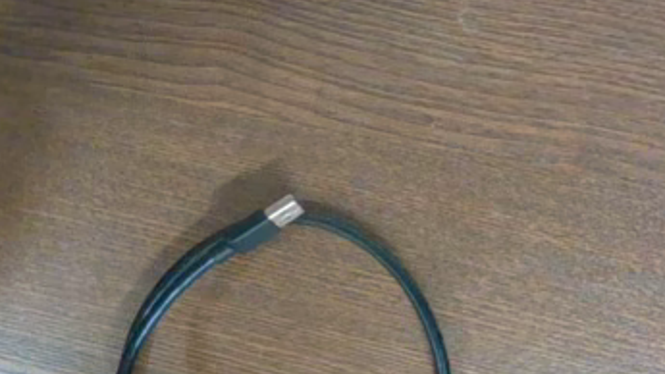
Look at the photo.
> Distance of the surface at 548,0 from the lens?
25.8 cm
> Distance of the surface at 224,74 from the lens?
27.4 cm
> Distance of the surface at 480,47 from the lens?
26.0 cm
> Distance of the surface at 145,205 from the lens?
27.3 cm
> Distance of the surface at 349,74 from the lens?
26.6 cm
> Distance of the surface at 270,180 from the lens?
26.6 cm
